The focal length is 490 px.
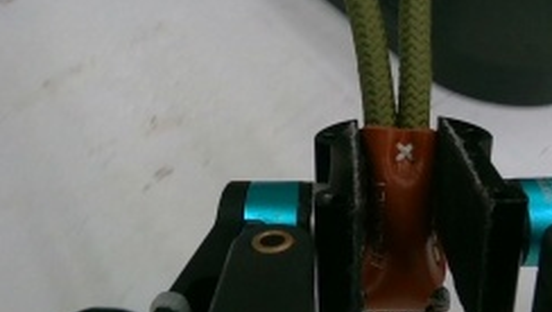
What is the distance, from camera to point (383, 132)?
0.089m

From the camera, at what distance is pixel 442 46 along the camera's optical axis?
0.773ft

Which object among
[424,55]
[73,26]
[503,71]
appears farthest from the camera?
[73,26]

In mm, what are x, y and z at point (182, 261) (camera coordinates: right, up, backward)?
(-39, -45, -221)

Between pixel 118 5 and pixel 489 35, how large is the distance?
23.1 centimetres

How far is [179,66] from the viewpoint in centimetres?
28.9

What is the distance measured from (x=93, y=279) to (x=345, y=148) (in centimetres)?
17.1

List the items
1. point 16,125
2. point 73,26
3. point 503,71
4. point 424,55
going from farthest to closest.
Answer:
point 73,26 > point 16,125 > point 503,71 > point 424,55

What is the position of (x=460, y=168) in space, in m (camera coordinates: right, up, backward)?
(0.031, -0.002, -0.080)

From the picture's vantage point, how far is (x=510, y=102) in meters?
0.241

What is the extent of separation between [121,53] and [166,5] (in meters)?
0.045

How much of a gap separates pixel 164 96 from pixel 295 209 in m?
0.210

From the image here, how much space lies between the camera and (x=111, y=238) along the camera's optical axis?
0.762ft

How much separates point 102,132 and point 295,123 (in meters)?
0.099

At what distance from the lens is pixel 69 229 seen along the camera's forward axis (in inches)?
9.36

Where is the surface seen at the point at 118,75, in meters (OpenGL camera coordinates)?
(-0.086, 0.045, -0.289)

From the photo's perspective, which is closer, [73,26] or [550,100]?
[550,100]

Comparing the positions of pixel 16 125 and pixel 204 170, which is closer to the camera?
pixel 204 170

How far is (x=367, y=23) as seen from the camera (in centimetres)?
8.9

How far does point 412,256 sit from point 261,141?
0.548 ft

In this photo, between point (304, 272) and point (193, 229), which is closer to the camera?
point (304, 272)

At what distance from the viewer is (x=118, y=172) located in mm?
252

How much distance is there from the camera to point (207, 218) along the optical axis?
232 millimetres
